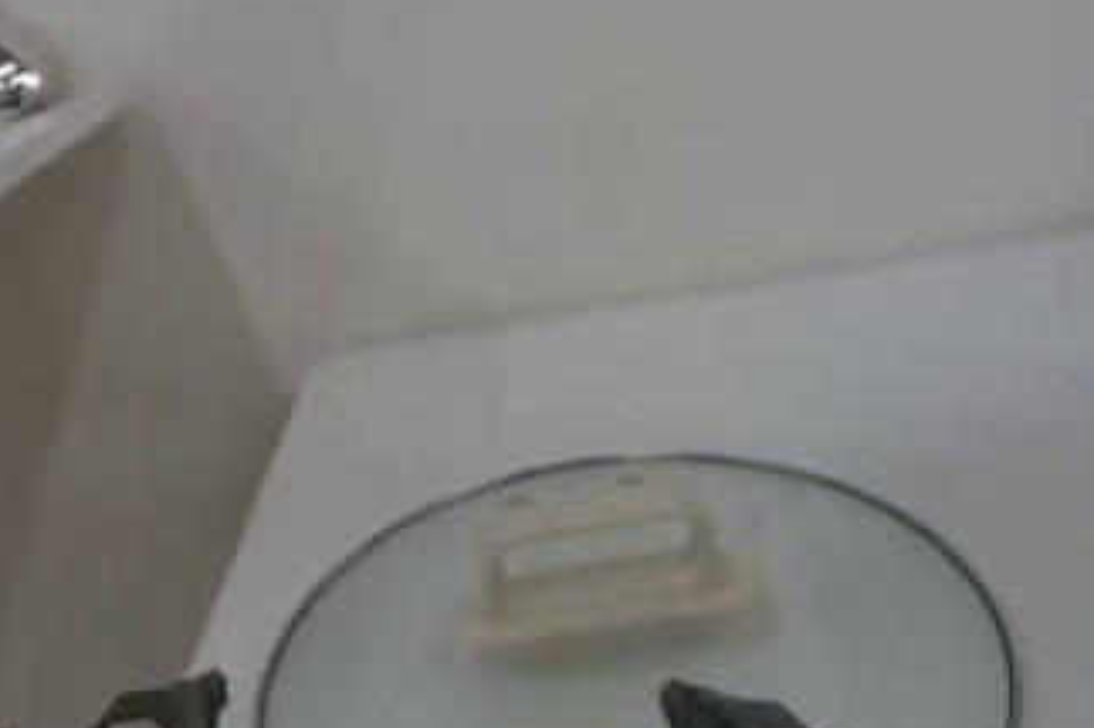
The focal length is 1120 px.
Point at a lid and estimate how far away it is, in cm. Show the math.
Location: (607, 577)
Endpoints: (291, 622), (1006, 640)
Size in pixels = √((1006 − 291)² + (640 − 622)²) = 715 px
True size ≈ 28.4 cm
Distance from the camera = focal length × true size / size in pixels = 1120 × 28.4 / 715 = 44.5 cm
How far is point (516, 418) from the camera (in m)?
0.62
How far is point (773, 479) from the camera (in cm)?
51.5
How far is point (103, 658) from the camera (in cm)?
93.0
